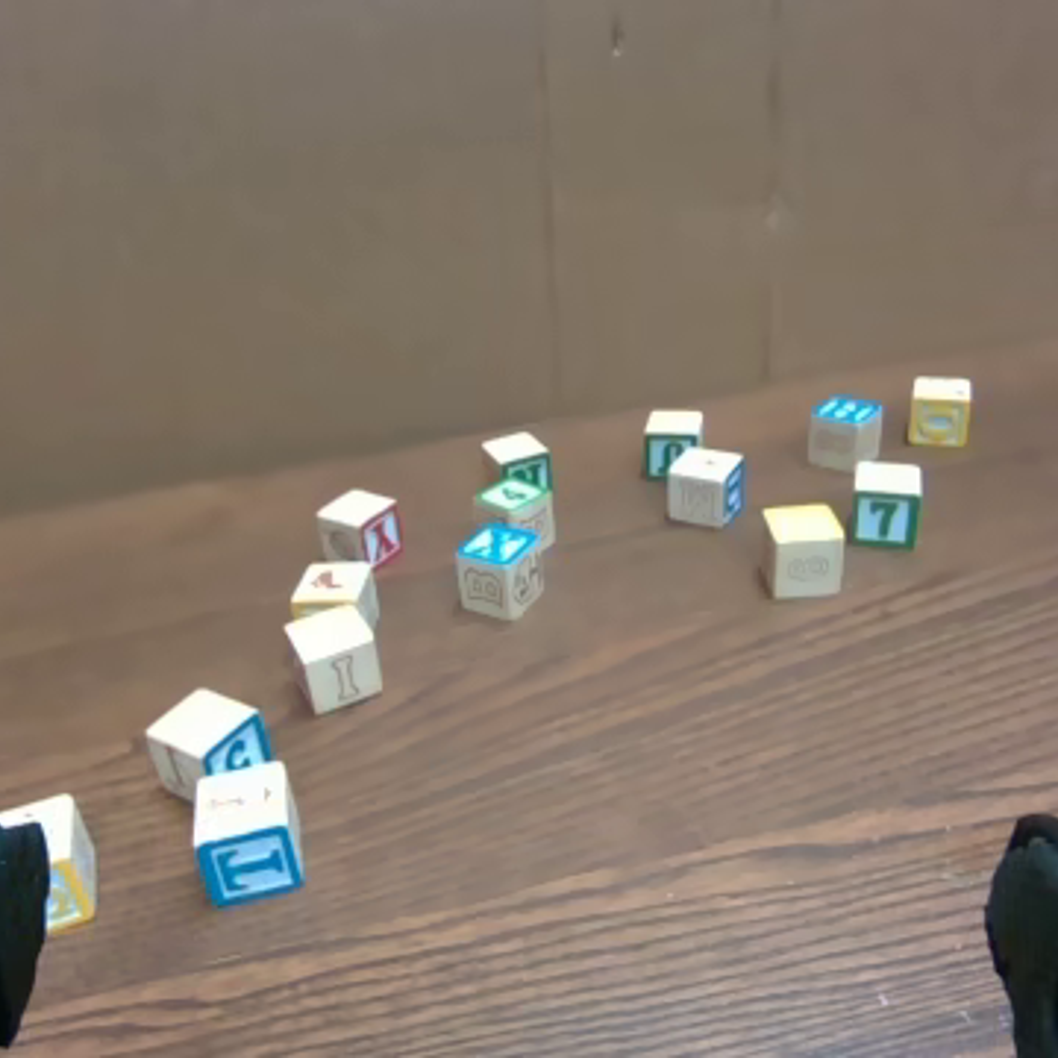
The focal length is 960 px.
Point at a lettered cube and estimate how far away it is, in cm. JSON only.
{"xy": [251, 862], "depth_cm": 30.5}
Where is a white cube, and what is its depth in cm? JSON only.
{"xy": [336, 648], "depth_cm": 38.4}
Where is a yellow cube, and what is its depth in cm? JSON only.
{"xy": [941, 395], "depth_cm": 54.0}
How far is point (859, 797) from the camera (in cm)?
32.5
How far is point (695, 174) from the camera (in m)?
0.597
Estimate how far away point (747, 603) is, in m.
0.431
